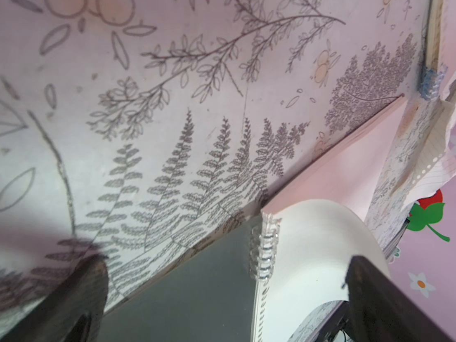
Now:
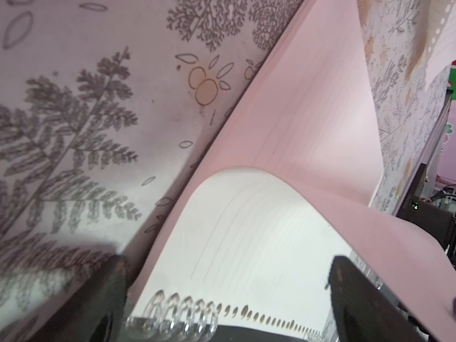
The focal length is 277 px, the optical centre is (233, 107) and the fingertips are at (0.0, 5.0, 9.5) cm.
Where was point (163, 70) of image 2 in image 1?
[312, 137]
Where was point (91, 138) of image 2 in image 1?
[278, 158]
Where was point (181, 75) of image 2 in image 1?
[315, 142]
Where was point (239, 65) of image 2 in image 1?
[330, 144]
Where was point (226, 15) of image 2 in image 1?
[343, 119]
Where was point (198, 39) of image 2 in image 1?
[329, 127]
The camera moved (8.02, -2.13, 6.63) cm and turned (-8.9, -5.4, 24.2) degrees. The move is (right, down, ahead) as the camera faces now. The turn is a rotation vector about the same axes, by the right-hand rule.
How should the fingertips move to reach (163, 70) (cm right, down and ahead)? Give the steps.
In image 1: (312, 137)
Lens distortion: small
Corrected for the turn = (312, 137) rotated by (8.9, 5.4, -24.2) degrees = (337, 53)
Disparity in x = 337 − 163 = 174 px
Pixels from centre = 337 − 233 = 104 px
Depth = (focal length × move right − pixels from centre × move ahead) / disparity = (277 × 8.02 − 104 × 6.63) / 174 = (2221.54 − 689.52) / 174 = 1532.02 / 174 = 8.8 cm
Right of the camera = (x − centre x) × depth / focal length = (163 − 233) × 8.8 / 277 = -2.2 cm
Down from the camera = (y − centre y) × depth / focal length = (70 − 107) × 8.8 / 277 = -1.2 cm
From the fingertips = (right, down, depth) − fingertips = (-2.2, -1.2, 8.8) − (0.0, 5.0, 9.5) = (-2.2, -6.2, -0.7) cm
Would closing now pinch that exact spot? no
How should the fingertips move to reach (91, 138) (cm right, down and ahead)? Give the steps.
In image 1: (278, 158)
Lens distortion: small
Corrected for the turn = (278, 158) rotated by (8.9, 5.4, -24.2) degrees = (312, 88)
Disparity in x = 312 − 91 = 221 px
Pixels from centre = 312 − 233 = 79 px
Depth = (focal length × move right − pixels from centre × move ahead) / disparity = (277 × 8.02 − 79 × 6.63) / 221 = (2221.54 − 523.77) / 221 = 1697.77 / 221 = 7.7 cm
Right of the camera = (x − centre x) × depth / focal length = (91 − 233) × 7.7 / 277 = -3.9 cm
Down from the camera = (y − centre y) × depth / focal length = (138 − 107) × 7.7 / 277 = 0.9 cm
From the fingertips = (right, down, depth) − fingertips = (-3.9, 0.9, 7.7) − (0.0, 5.0, 9.5) = (-3.9, -4.1, -1.8) cm
Would closing now pinch that exact spot? no
